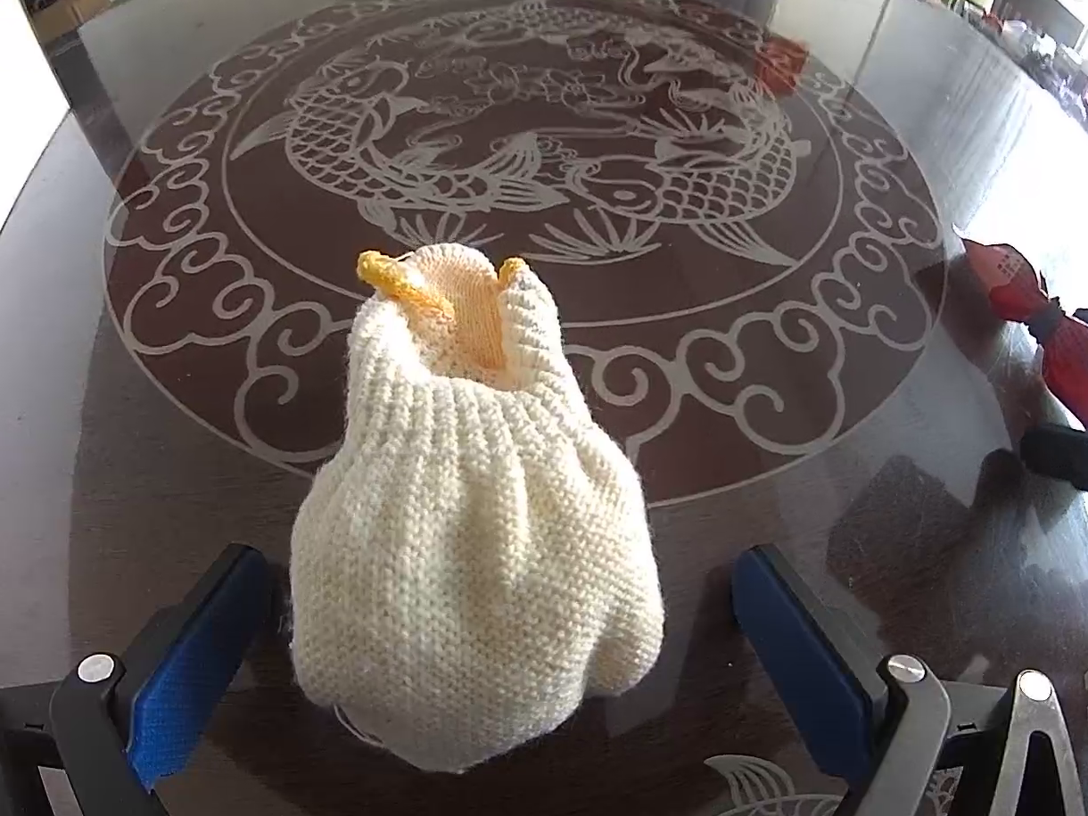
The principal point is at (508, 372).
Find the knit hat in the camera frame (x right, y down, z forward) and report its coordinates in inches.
[-0.2, 0.8, 3.0]
